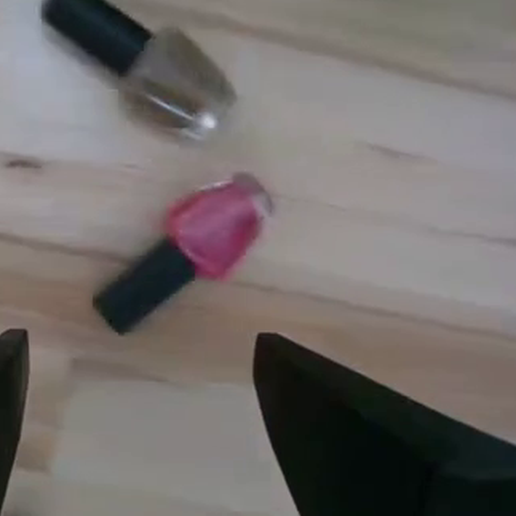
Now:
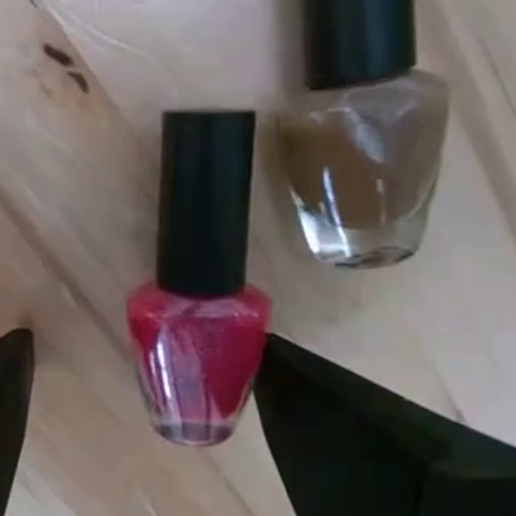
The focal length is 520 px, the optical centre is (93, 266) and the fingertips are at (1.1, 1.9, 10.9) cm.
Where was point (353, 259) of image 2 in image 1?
[218, 126]
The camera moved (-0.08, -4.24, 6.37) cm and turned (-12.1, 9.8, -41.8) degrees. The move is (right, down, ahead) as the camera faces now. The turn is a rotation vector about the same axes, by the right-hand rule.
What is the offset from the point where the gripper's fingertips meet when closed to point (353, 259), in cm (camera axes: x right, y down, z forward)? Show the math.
Same point in image 1: (218, 126)
Lens distortion: small
Without the rotation = (218, 126) rotated by (12.1, -9.8, 41.8) degrees = (239, 112)
Disparity in y = 112 - 259 = -147 px
Pixels from centre = 112 - 266 = -154 px
Depth = (focal length * move down - pixels from centre * move ahead) / disparity = (520 * (-4.24) - (-154) * 6.37) / (-147) = (-2204.8 - (-980.98)) / (-147) = -1223.82 / (-147) = 8.3 cm
Right of the camera = (x - centre x) * depth / focal length = (353 - 93) * 8.3 / 520 = 4.2 cm
Down from the camera = (y - centre y) * depth / focal length = (259 - 266) * 8.3 / 520 = -0.1 cm
Offset = (right, down, depth) - fingertips = (4.2, -0.1, 8.3) - (1.1, 1.9, 10.9) = (3.1, -2.0, -2.6) cm
Is that point where the fingertips would close? no
